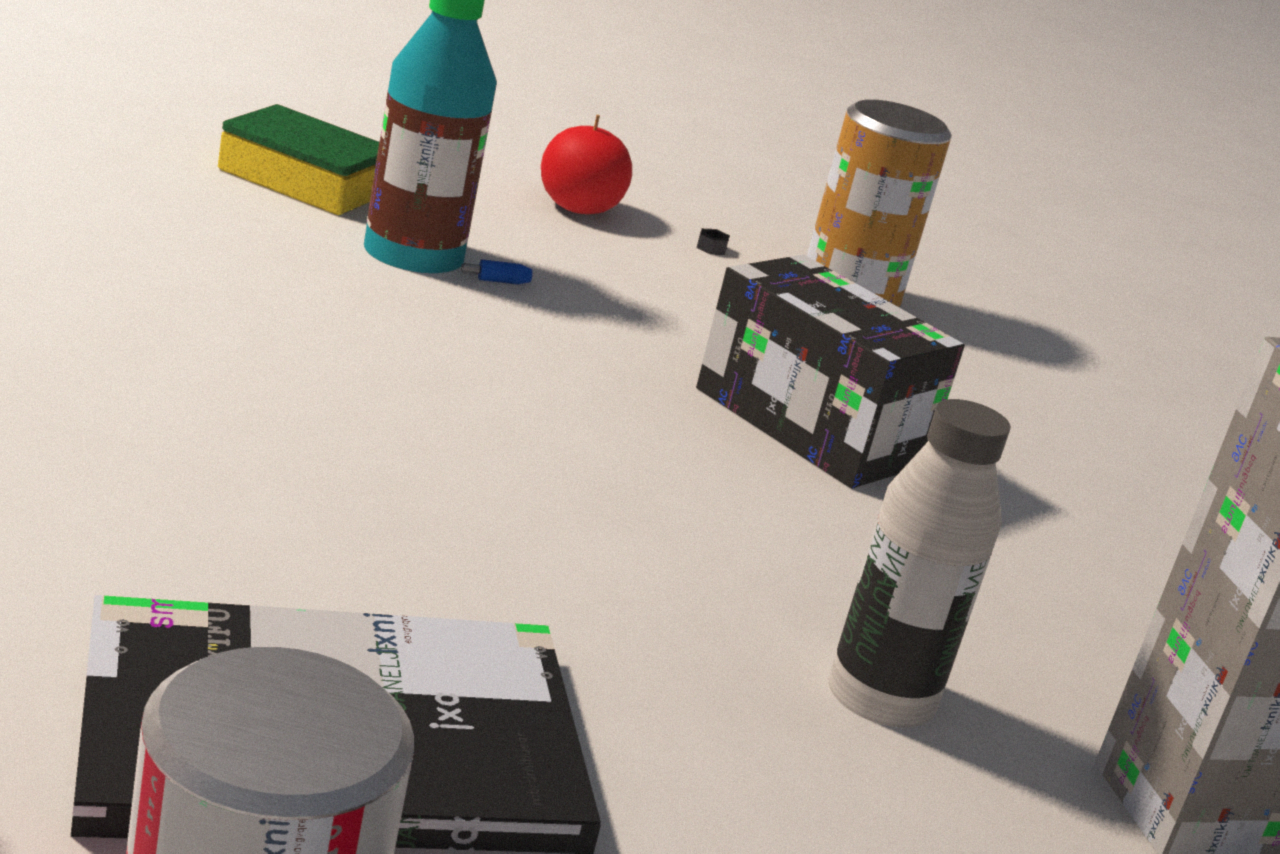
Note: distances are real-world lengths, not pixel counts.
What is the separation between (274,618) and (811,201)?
28.35 inches

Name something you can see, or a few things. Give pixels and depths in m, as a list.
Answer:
- plug [499, 271]: 1.086 m
- nut [713, 241]: 1.204 m

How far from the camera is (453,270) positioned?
1.09 m

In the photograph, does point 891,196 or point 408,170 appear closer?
point 408,170

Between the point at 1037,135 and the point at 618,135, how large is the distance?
0.45m

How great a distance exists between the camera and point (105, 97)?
4.026 feet

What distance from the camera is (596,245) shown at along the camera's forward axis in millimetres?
1180

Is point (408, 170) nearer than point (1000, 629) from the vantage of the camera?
No

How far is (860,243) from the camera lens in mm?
1144

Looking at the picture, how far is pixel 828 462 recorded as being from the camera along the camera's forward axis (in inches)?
37.84

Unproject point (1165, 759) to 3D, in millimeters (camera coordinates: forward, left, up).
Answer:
(729, -205, -130)

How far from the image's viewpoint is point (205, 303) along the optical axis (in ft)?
3.23

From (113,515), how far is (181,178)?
0.40m

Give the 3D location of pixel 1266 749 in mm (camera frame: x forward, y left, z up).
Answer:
(713, -239, -123)

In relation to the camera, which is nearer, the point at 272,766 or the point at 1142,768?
the point at 272,766

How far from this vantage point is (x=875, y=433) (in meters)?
0.94

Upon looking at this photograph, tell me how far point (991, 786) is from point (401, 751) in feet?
1.04

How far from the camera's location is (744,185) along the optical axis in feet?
4.42
